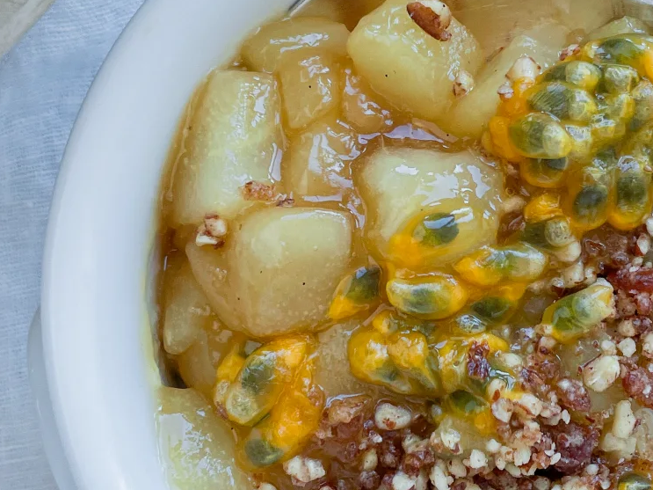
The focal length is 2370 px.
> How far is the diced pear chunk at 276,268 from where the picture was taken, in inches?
13 inches.
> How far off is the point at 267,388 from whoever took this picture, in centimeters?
34 centimeters.
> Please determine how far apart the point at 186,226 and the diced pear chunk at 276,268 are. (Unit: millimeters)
19 millimeters.
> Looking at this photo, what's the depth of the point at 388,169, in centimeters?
34 centimeters.
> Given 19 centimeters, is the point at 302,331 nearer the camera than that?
No.
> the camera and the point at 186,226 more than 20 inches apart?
No.
